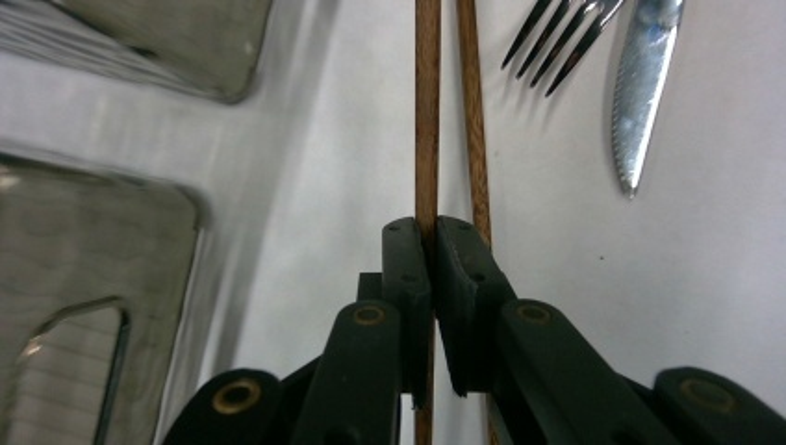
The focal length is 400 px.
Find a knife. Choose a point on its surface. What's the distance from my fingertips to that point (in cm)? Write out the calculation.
Where the fingertips would meet: pixel (429, 245), depth ≈ 11.2 cm
Knife: pixel (651, 39), depth ≈ 13.1 cm
Ahead = object depth − fingertip depth = 13.1 − 11.2 = 1.9 cm
Right of the fingertips ≈ 7.5 cm
Down from the fingertips ≈ -6.7 cm
Distance = √(ahead² + right² + down²) = √(1.9² + 7.5² + (-6.7)²) = 10.2 cm
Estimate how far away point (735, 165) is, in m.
0.130
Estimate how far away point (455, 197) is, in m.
0.139
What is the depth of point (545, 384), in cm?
5.3
